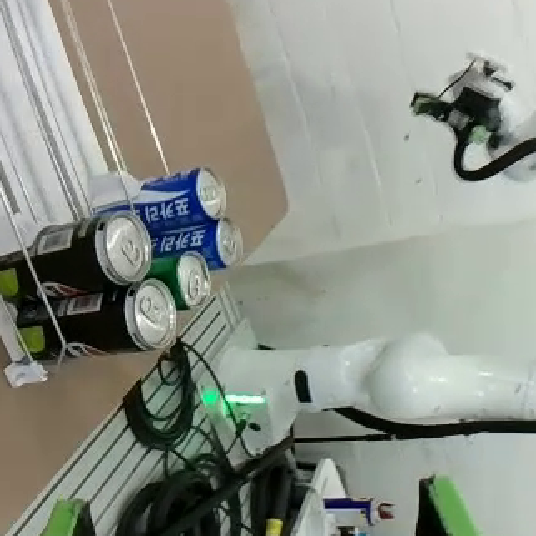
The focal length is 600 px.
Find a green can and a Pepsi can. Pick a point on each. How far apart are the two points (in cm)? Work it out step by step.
Green can: pixel (185, 273), depth ≈ 51.2 cm
Pepsi can: pixel (188, 198), depth ≈ 54.8 cm
Offset in the image plane ≈ 7.2 cm
Depth offset = 54.8 - 51.2 = 3.6 cm
Straight-line distance = √(offset in the image plane² + depth offset²) = √(7.2² + 3.6²) = 8.0 cm
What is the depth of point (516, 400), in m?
0.865
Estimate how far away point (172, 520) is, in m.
0.869
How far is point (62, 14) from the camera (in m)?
0.583
